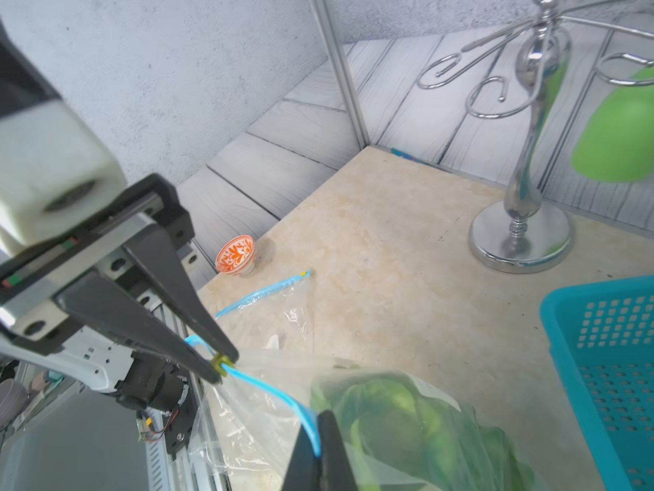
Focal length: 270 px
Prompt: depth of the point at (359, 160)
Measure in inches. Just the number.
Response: 30.8

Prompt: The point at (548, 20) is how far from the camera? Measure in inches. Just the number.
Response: 10.8

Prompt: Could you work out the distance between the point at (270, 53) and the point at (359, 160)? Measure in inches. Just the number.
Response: 12.6

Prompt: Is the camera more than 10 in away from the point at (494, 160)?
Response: yes

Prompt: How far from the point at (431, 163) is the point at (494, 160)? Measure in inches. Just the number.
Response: 5.8

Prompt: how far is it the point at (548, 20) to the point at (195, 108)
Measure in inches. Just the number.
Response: 23.9

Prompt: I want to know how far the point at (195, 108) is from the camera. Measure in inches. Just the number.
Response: 24.0

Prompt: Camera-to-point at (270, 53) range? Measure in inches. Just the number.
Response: 25.4

